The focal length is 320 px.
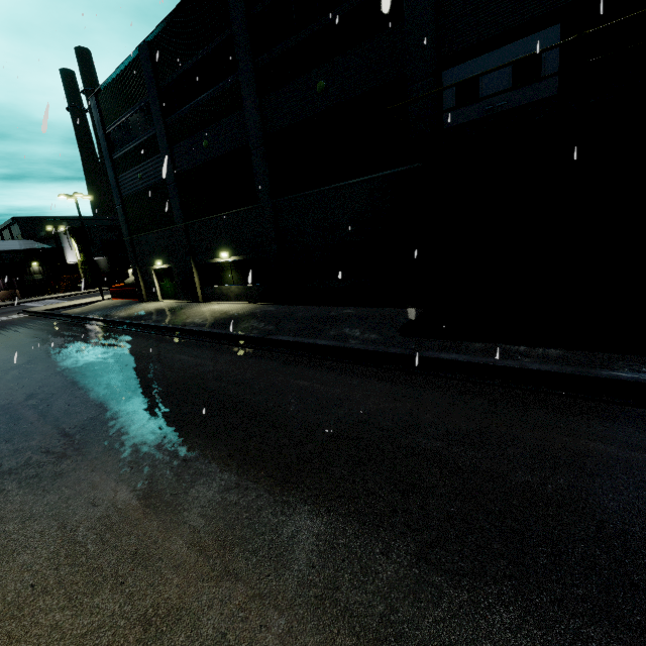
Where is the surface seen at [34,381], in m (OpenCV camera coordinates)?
(-8.53, 1.72, 9.56)

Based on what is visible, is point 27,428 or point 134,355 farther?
point 134,355

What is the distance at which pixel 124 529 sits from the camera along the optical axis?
12.2 ft

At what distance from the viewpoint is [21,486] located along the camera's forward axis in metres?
4.74

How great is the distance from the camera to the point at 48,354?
1262 centimetres

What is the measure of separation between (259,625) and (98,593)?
165cm

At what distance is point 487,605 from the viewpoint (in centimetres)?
256

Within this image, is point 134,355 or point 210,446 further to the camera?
point 134,355

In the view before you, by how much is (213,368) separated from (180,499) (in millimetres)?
4918

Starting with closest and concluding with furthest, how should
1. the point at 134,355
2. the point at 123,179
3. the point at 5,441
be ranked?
1. the point at 5,441
2. the point at 134,355
3. the point at 123,179

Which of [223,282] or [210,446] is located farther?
[223,282]

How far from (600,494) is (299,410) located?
13.9ft

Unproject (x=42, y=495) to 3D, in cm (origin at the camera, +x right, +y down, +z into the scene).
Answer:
(-389, 239, 448)

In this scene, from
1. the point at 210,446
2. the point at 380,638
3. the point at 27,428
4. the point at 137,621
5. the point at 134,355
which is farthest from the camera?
the point at 134,355

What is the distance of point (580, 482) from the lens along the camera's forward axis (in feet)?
11.9

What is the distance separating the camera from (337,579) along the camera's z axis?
289cm

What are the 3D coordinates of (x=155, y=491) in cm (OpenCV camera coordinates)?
(-222, 224, 430)

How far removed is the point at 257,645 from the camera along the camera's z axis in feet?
8.11

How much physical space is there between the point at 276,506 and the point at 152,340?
1115 cm

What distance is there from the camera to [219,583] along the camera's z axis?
297cm

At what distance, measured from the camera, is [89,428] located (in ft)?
20.5

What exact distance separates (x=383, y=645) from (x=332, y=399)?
157 inches

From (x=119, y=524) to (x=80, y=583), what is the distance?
0.69 meters
